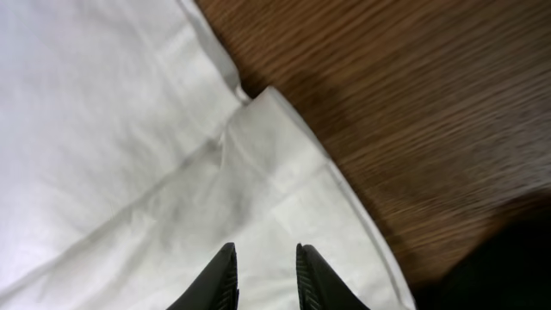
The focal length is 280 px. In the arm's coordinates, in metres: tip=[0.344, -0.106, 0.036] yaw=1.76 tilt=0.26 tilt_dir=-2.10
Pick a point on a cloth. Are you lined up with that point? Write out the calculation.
Cloth: pixel (157, 170)
Going straight down, the gripper lands at: (292, 200)
Offset right in the image ~ -0.076 m
Offset up in the image ~ 0.009 m
Image right, in the arm's axes = (cos(yaw), sin(yaw)) = (cos(1.76), sin(1.76)) = (-0.188, 0.982)
Image up, in the arm's axes = (-sin(yaw), cos(yaw)) = (-0.982, -0.188)
Move = offset right * image right + offset up * image up = -0.076 * (-0.188, 0.982) + 0.009 * (-0.982, -0.188) = (0.005, -0.076) m
Goal = tip + move = (0.344, -0.106) + (0.005, -0.076) = (0.349, -0.182) m
Length of the move = sqrt(0.005**2 + (-0.076)**2) = 0.076 m
Lined up (within 0.02 m)? 0.076 >= 0.02, so no
